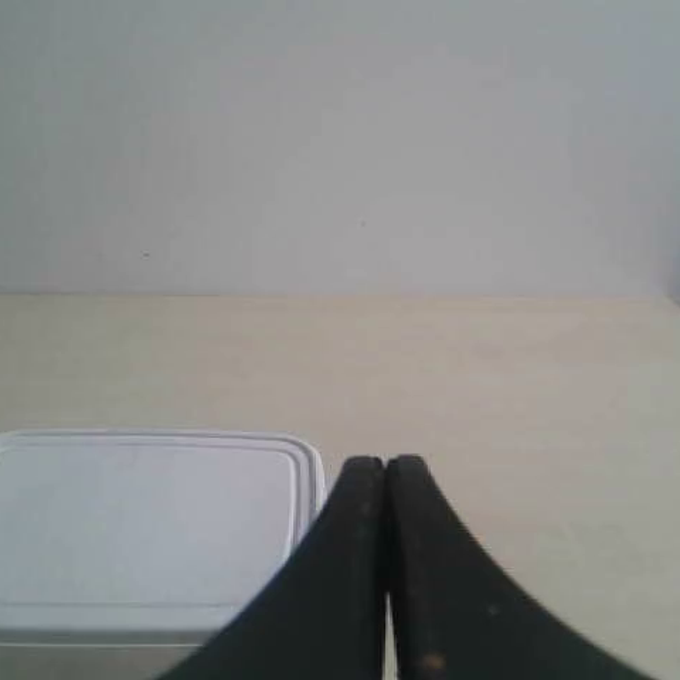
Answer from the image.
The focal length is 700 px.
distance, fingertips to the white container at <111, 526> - 24.6 cm.
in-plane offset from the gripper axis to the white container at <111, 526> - 12.1 cm to the left and 13.1 cm down.
